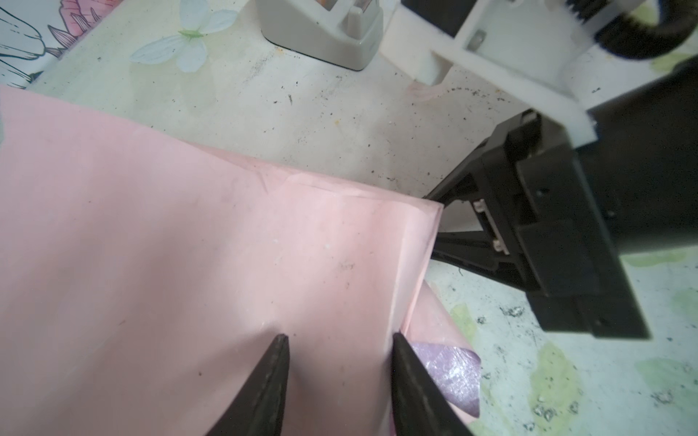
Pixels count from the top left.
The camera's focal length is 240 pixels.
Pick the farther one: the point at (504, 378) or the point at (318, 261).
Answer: point at (504, 378)
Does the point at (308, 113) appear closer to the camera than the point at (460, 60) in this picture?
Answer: no
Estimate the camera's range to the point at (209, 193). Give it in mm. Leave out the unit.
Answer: 117
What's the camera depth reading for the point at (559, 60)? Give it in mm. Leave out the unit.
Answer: 93
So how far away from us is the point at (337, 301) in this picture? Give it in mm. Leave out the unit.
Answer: 98
